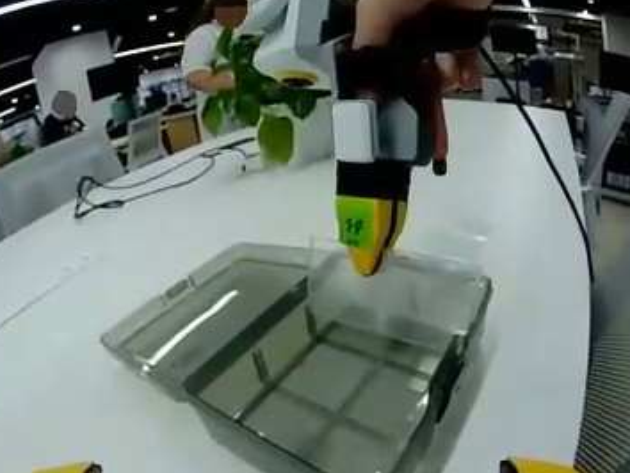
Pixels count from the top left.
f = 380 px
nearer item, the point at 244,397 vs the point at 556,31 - the point at 244,397
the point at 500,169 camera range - 59 centimetres
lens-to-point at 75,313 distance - 35 centimetres
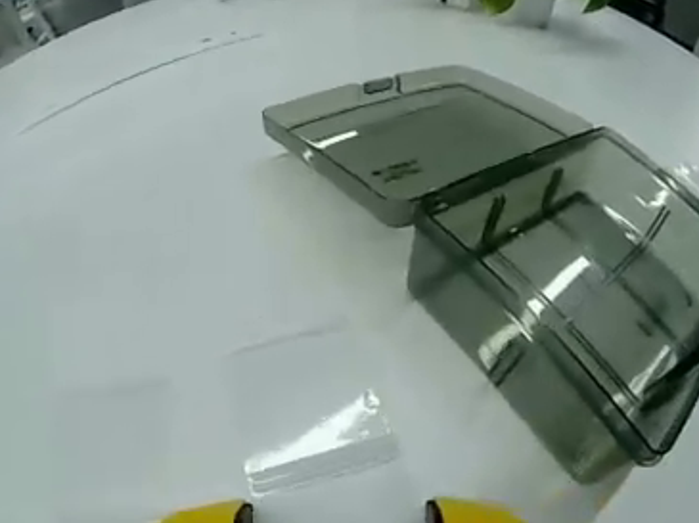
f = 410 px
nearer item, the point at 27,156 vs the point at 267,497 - the point at 267,497
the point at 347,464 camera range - 12 centimetres
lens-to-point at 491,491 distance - 12 centimetres
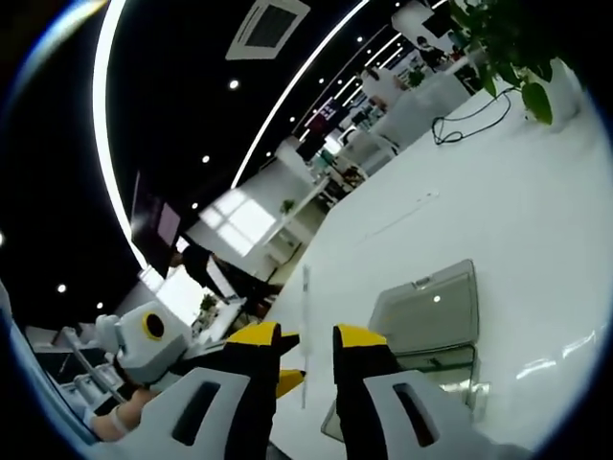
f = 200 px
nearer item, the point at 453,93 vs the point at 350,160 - the point at 453,93
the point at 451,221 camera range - 31 centimetres
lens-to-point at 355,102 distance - 488 centimetres
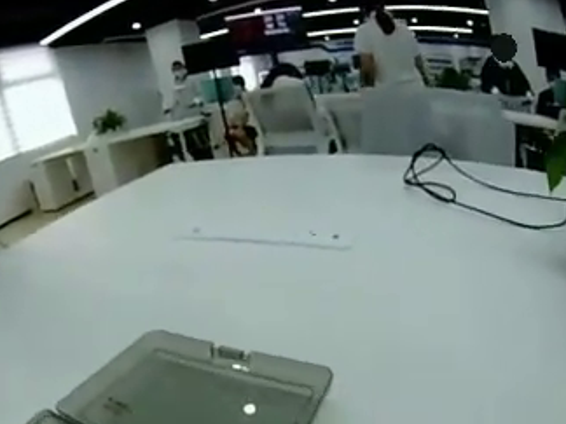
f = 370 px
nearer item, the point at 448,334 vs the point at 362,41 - the point at 448,334
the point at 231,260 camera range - 48 centimetres
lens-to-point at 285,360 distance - 25 centimetres
